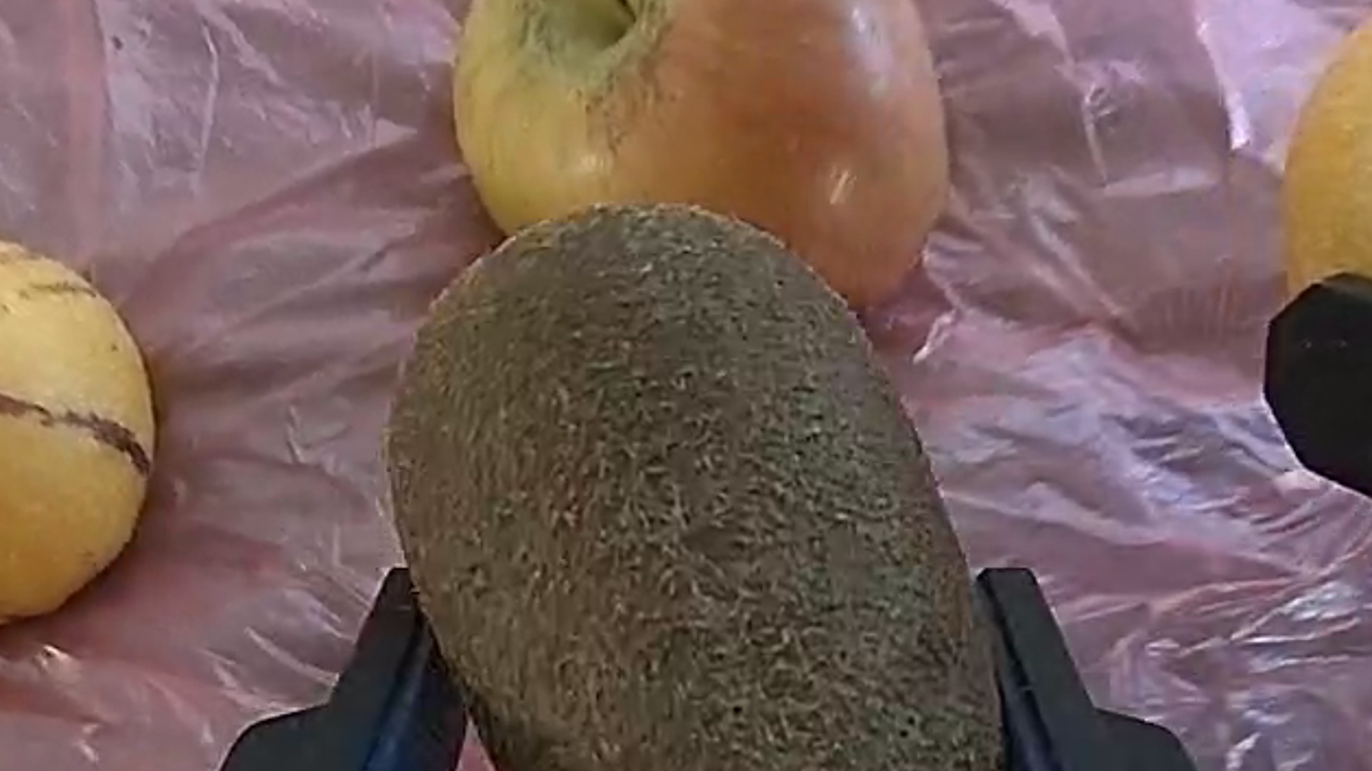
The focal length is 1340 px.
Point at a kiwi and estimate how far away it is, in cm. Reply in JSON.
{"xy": [693, 623], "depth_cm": 9.1}
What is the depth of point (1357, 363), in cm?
10.7
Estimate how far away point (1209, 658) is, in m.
0.158
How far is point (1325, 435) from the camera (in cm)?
11.2
